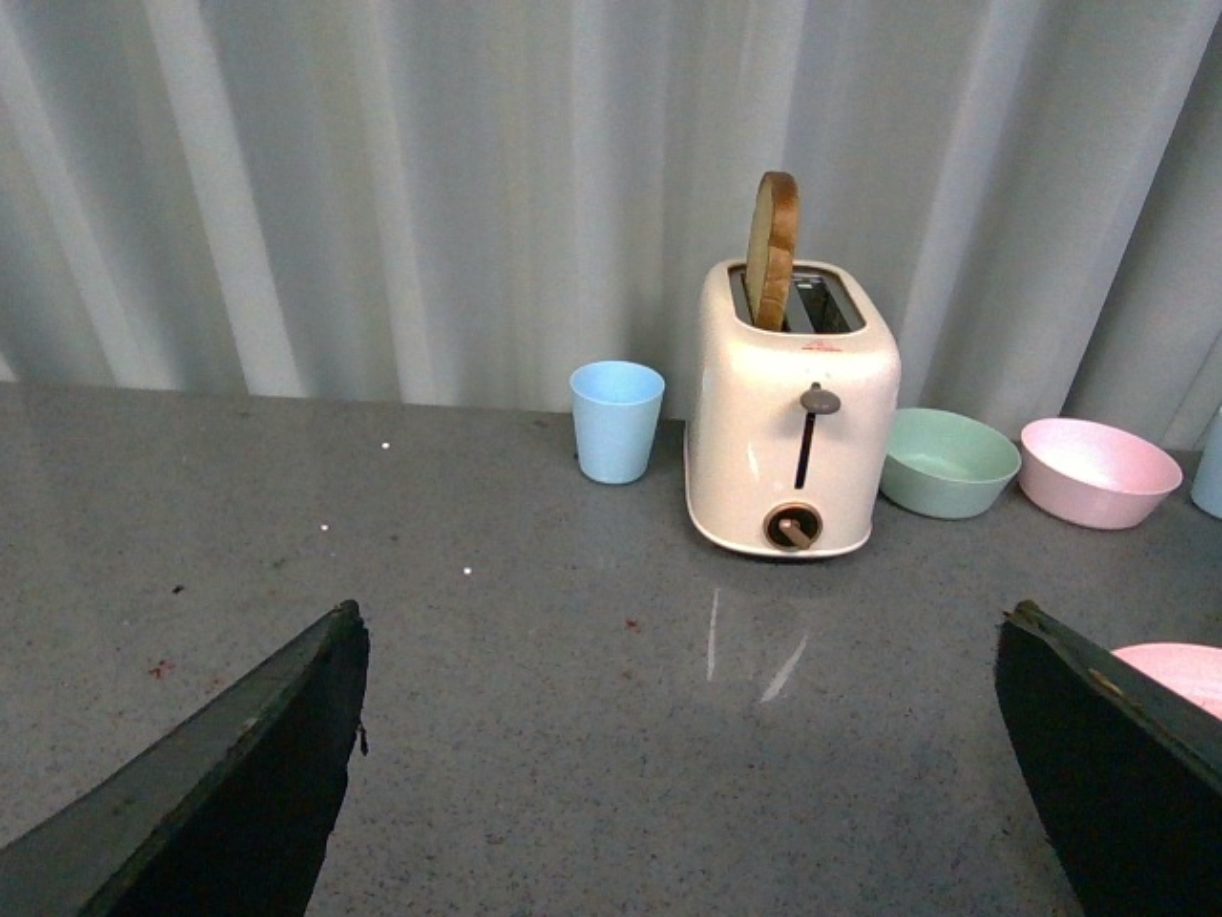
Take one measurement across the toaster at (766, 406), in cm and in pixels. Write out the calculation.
True span ≈ 13.1 cm
Edges: (695, 398), (890, 420)
Span in pixels = √((890 - 695)² + (420 - 398)²) = 196 px
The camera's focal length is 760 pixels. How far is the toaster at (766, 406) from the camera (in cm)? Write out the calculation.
Distance from the camera = focal length × true span / span in pixels = 760 × 13.1 / 196 = 50.8 cm
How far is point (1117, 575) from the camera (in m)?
0.56
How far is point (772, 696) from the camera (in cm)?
44.8
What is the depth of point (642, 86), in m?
0.61
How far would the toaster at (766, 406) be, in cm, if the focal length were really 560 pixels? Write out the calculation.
Distance from the camera = focal length × true span / span in pixels = 560 × 13.1 / 196 = 37.4 cm
